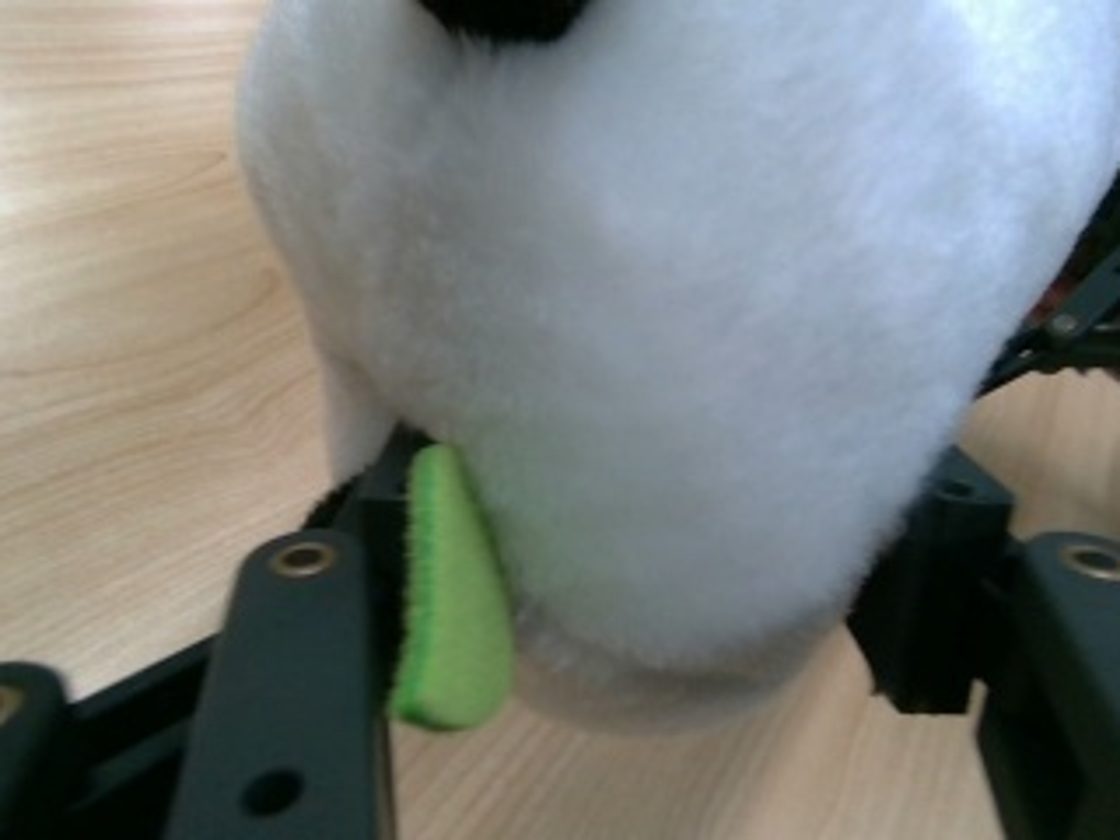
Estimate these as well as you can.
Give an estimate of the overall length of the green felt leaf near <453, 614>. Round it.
Around 3 centimetres
